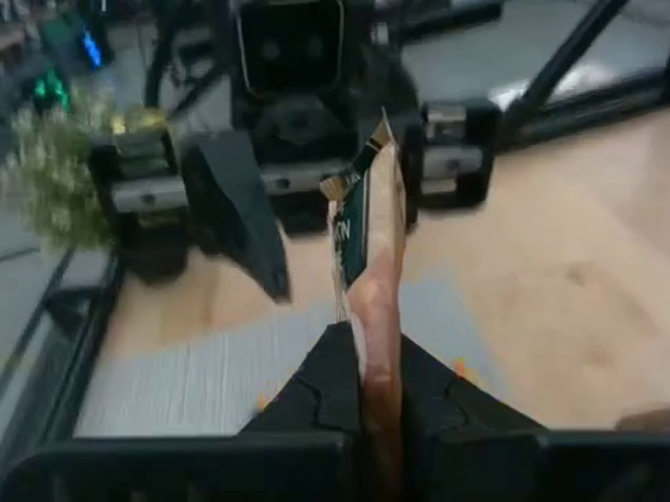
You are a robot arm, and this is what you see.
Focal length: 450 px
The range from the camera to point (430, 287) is 16.6 inches.
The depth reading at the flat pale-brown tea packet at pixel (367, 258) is 3.5 inches.
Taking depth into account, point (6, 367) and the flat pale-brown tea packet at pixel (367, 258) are 87.4 inches apart.
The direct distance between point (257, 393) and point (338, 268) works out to 11.9 inches.
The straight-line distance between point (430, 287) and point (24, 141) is 15.6 inches.
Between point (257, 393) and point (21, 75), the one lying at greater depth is point (21, 75).
